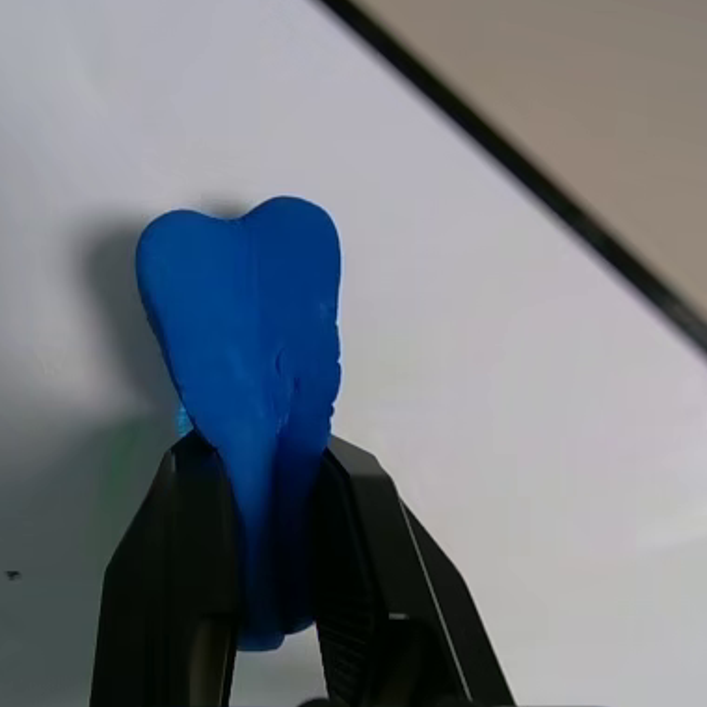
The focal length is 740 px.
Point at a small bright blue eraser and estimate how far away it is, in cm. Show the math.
Position in the image: (244, 361)
Edge pixels: (233, 218), (286, 633)
Size in the image = √((286 - 233)² + (633 - 218)²) = 418 px
Actual size ≈ 6.8 cm
Distance = focal length · actual size / size in the image = 740 · 6.8 / 418 = 12.0 cm
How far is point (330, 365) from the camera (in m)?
0.120
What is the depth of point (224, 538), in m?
0.093
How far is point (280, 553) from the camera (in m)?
0.116
